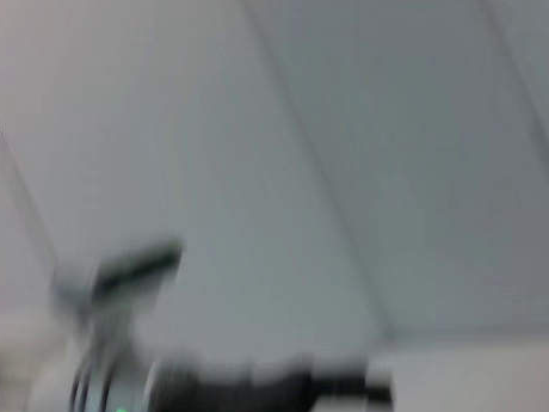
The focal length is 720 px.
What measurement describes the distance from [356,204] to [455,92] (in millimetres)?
258

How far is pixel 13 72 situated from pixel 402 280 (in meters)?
0.545

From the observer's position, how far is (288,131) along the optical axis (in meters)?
1.016

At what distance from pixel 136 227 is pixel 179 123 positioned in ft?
0.497

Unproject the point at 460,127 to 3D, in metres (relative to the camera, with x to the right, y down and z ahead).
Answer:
(0.191, -0.081, 0.740)

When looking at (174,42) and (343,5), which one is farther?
(174,42)

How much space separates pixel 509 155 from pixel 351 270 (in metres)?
0.365

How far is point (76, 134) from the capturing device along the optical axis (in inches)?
35.65

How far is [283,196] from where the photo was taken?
1.004 meters

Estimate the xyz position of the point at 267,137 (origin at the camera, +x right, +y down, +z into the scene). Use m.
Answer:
(-0.009, -0.095, 1.009)

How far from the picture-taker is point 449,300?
2.826 ft

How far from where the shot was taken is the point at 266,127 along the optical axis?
1.010 meters

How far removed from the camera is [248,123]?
1000 mm

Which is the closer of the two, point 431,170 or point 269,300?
point 431,170

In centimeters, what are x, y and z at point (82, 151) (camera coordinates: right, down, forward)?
(-23.8, -6.8, 90.5)

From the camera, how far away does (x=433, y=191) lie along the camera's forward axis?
0.812 metres

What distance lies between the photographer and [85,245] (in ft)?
2.912

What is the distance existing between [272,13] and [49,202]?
369 mm

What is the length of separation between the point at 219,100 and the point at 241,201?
14.1cm

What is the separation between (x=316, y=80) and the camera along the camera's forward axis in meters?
0.917

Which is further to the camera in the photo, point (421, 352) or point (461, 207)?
point (421, 352)
